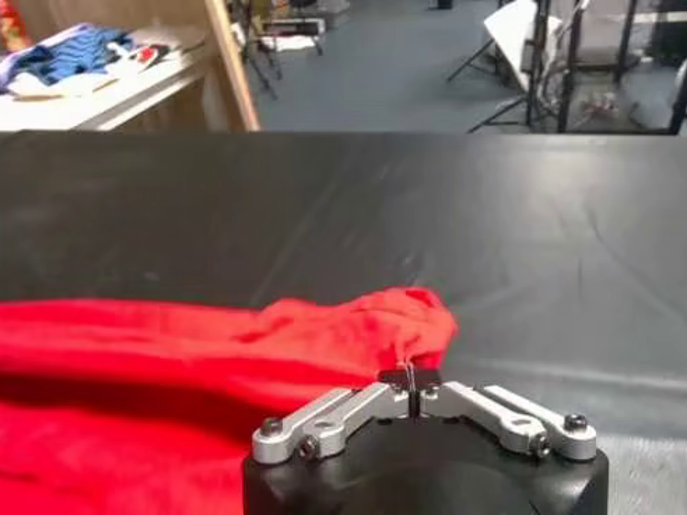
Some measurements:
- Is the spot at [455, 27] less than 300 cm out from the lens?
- no
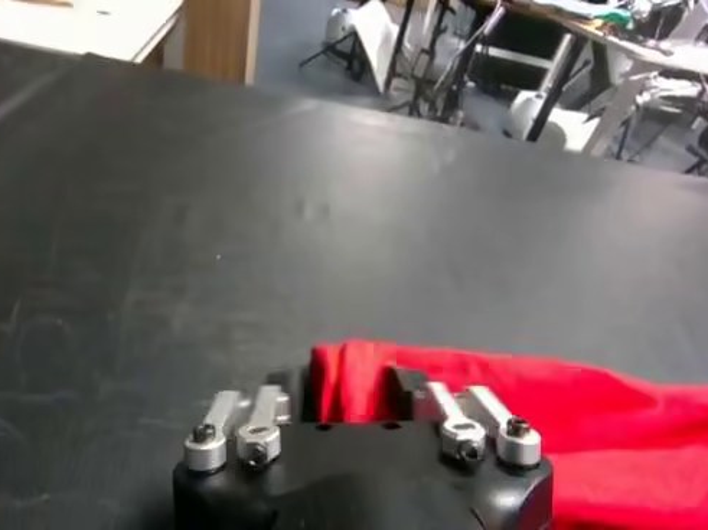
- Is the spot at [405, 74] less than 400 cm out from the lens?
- yes
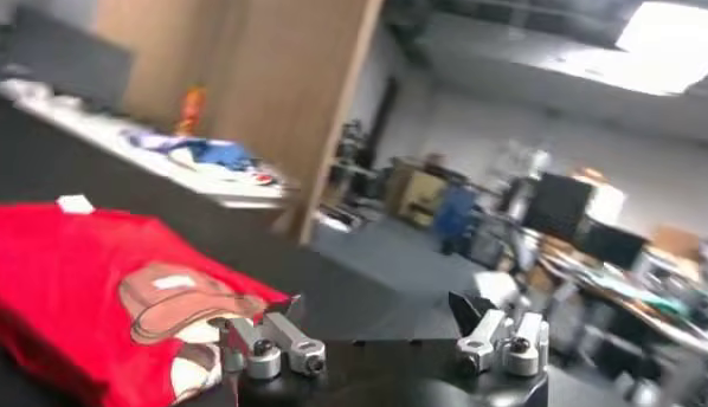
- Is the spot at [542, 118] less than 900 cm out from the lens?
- yes
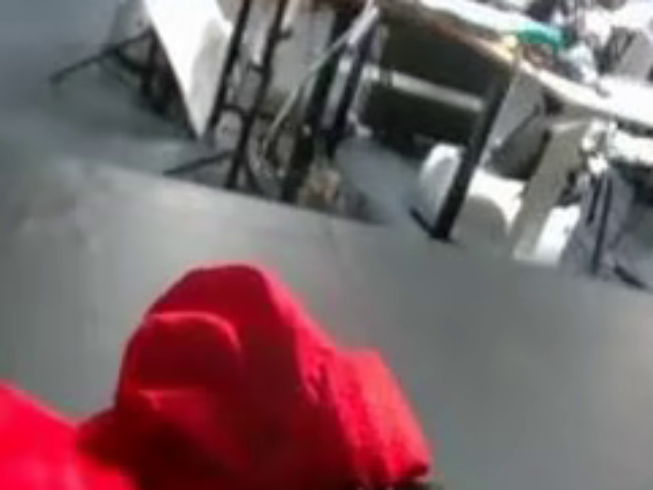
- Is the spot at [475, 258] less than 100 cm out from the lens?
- yes
